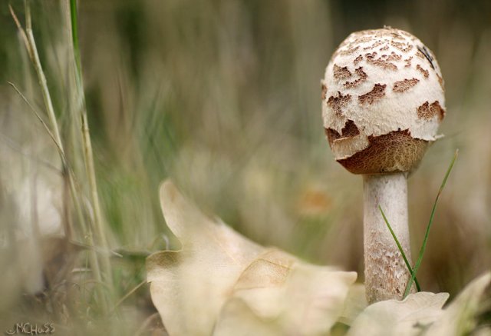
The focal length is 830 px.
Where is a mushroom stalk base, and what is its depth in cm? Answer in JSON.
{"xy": [381, 239], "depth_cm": 35.4}
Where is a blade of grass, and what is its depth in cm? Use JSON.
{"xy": [430, 224], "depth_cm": 32.1}
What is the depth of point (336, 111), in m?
0.338
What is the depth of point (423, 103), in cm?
33.0
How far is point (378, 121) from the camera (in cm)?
33.0
